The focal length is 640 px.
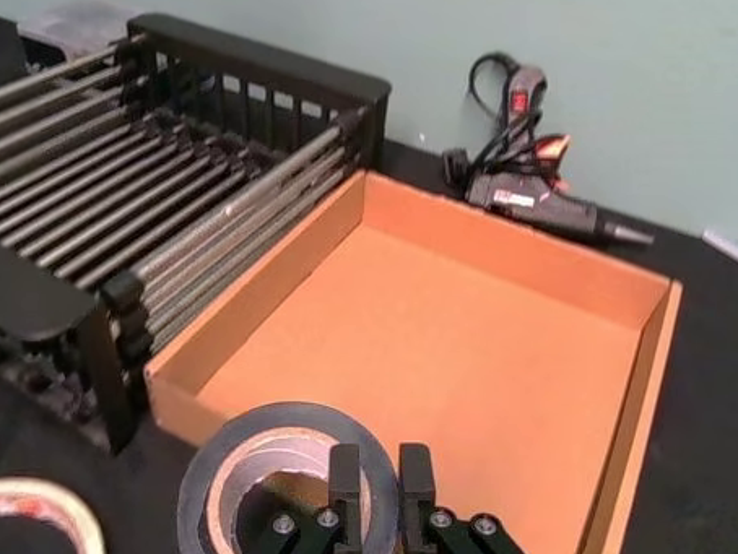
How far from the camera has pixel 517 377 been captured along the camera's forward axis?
0.340 metres

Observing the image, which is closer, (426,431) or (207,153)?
(426,431)

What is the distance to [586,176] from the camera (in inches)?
18.39

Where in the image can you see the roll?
(257, 494)

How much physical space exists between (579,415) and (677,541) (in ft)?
0.230

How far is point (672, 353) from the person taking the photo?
364mm

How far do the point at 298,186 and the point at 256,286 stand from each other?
64 mm

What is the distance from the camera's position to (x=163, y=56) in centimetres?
48.1

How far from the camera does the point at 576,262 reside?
1.217 ft

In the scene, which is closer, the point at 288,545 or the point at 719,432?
the point at 288,545

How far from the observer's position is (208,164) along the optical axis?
1.509 feet

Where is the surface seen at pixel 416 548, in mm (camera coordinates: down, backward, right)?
(64, -153, 11)

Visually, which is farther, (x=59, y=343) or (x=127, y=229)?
(x=127, y=229)

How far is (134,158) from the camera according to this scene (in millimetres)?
461

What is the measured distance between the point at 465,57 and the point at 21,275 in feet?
1.103

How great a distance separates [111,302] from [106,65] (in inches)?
11.01

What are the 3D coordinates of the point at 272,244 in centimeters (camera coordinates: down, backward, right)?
(-1.8, -35.9, -5.4)

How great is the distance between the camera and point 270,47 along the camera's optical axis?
439 mm

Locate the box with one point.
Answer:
(485, 356)
